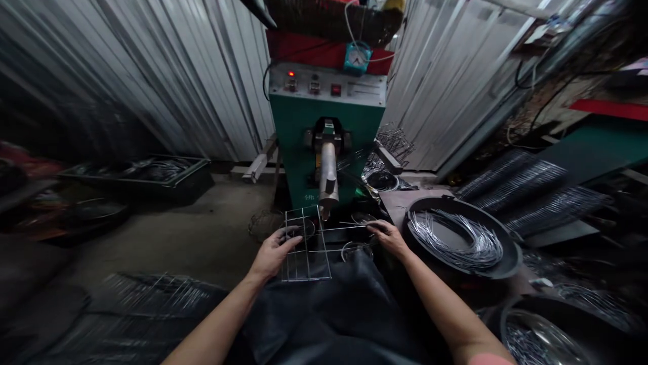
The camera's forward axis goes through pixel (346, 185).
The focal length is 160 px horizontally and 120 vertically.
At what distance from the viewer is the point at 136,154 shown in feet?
5.190

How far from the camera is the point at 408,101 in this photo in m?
1.058

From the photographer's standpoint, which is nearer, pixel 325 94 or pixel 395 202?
pixel 325 94

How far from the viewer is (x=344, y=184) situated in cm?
87.0

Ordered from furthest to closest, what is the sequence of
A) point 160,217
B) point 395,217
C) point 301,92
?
point 160,217, point 395,217, point 301,92

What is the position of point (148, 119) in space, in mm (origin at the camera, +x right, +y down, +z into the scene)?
(-1270, -561, 1030)

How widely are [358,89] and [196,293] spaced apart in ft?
3.424

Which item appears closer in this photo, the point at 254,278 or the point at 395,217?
the point at 254,278

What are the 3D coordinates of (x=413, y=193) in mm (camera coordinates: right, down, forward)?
(369, 55, 883)

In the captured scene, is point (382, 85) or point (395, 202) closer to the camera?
point (382, 85)

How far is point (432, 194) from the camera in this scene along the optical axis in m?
0.896

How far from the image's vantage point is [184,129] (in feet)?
3.542

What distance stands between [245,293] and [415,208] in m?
0.691

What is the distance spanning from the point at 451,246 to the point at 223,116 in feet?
5.029

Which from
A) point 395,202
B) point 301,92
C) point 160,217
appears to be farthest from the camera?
point 160,217

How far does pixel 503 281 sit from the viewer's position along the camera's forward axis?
21.06 inches

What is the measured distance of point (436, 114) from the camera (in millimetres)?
1185

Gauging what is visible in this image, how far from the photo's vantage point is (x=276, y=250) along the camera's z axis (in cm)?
31.7

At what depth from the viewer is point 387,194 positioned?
845 millimetres

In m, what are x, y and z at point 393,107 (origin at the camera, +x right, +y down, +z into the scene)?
(0.315, -0.691, 1.070)

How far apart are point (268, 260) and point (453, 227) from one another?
72.2cm

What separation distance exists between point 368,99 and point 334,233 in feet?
2.986

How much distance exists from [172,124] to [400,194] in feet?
5.086
